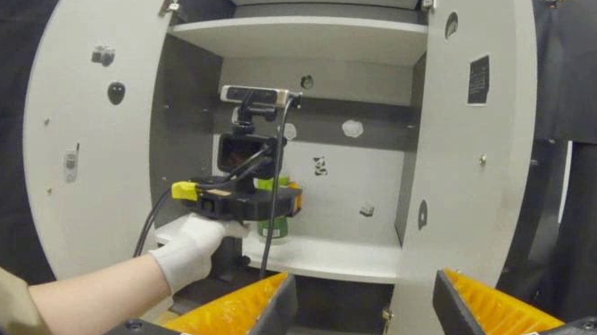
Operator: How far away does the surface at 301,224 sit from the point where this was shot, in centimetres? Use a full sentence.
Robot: From where the picture was taken, the surface at 301,224 is about 68.2 cm away.
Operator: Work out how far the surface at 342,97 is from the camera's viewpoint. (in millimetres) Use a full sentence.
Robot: Seen from the camera, the surface at 342,97 lies at a depth of 659 mm.
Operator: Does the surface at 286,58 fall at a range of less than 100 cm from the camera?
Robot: yes
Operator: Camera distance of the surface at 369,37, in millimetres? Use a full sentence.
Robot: The surface at 369,37 has a depth from the camera of 468 mm.
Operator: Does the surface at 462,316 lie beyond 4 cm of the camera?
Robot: yes
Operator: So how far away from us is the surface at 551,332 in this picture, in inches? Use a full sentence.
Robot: The surface at 551,332 has a depth from the camera of 1.9 in.
